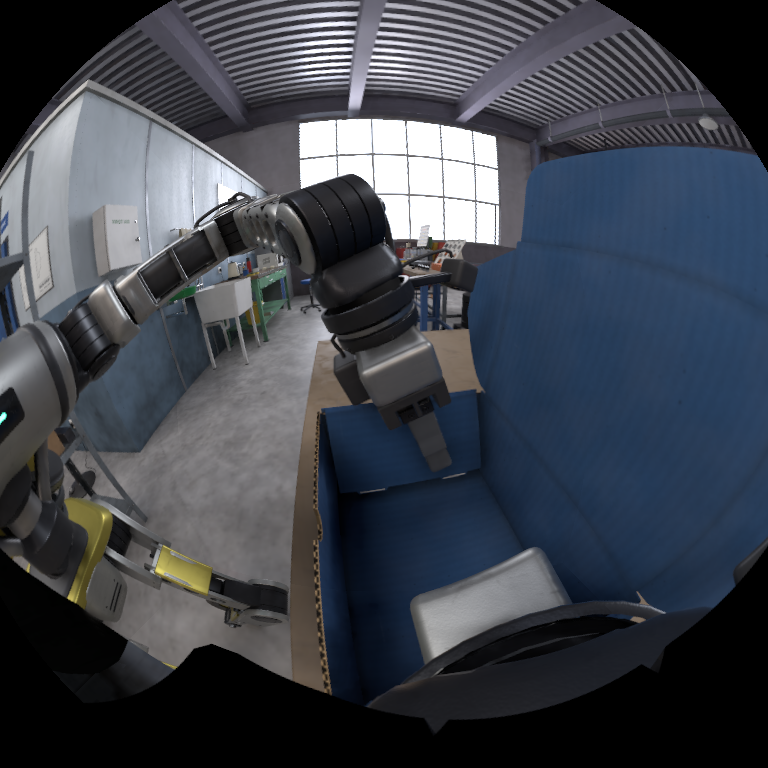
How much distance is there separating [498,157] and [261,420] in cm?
813.6

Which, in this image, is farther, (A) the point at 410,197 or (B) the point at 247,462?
(A) the point at 410,197

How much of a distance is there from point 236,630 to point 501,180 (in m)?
8.683

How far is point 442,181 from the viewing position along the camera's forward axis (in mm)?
5141

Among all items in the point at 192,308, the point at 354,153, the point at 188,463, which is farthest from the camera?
the point at 354,153

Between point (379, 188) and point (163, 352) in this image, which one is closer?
point (163, 352)

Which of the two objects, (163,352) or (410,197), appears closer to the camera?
(163,352)

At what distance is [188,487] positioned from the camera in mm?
1117

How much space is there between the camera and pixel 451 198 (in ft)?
17.684

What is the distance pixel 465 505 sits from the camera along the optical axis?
0.739ft

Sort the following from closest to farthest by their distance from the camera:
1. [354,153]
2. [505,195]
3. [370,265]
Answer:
[370,265] < [354,153] < [505,195]

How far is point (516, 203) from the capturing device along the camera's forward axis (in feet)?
18.037

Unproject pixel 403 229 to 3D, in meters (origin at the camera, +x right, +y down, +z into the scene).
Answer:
(0.477, -3.783, 5.704)

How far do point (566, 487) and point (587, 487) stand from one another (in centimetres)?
1.9

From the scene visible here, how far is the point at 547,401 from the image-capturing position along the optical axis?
0.165 metres

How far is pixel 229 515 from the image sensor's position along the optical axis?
100.5 cm

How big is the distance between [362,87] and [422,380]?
619.5 cm

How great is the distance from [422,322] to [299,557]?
1.741 m

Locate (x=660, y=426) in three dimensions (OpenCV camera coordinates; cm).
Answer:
(13.5, 2.1, 7.7)

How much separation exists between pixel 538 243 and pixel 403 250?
5879 millimetres

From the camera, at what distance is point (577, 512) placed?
12.6 cm

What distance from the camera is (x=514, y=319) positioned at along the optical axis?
0.200m

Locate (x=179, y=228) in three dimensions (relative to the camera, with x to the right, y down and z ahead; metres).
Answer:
(-1.957, -1.488, 1.677)
